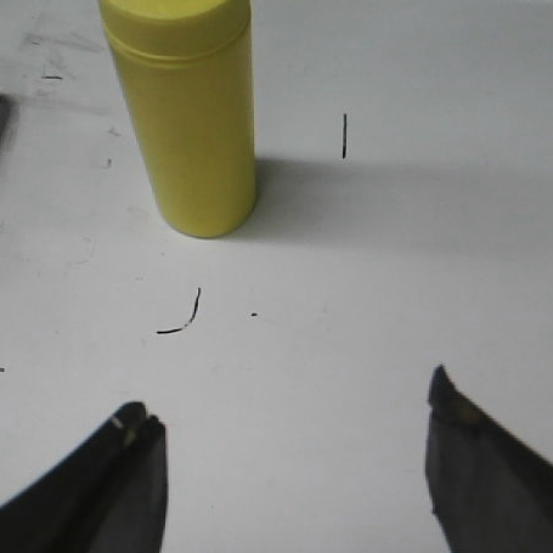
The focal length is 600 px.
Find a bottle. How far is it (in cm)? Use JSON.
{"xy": [180, 51], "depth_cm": 23.9}
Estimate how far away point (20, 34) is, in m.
0.44
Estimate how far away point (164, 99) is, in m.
0.26
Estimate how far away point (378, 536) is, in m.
0.29
